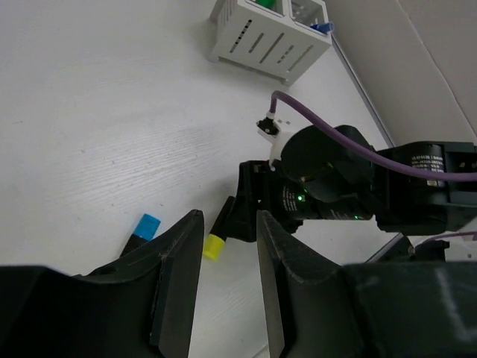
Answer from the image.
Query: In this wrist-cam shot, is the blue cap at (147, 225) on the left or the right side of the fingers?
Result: left
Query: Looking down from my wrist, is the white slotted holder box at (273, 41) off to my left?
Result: no
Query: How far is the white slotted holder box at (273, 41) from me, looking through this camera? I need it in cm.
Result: approx. 50.3cm
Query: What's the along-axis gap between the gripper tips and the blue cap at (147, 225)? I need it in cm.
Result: approx. 12.0cm
